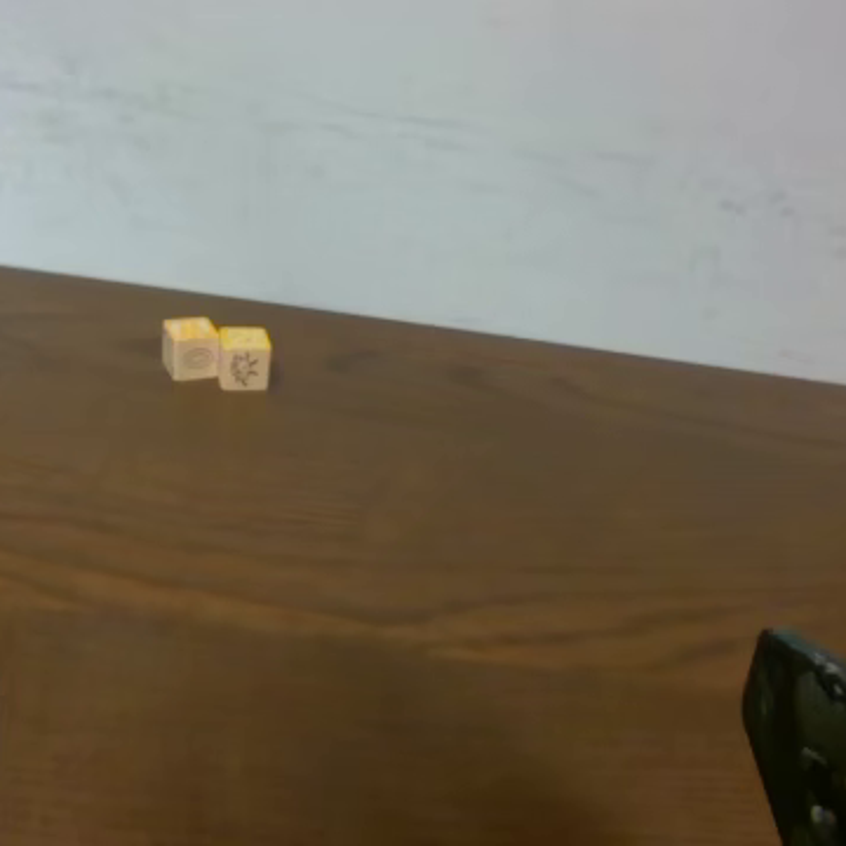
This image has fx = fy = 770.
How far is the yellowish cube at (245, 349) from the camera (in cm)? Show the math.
True size: about 3.8 cm
Edge pixels: (245, 327), (245, 388)
Size in pixels = 388 - 327 = 61 px
Distance = focal length * true size / size in pixels = 770 * 3.8 / 61 = 48.0 cm
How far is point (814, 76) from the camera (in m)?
0.504
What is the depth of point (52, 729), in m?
0.264
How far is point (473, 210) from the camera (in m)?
0.558
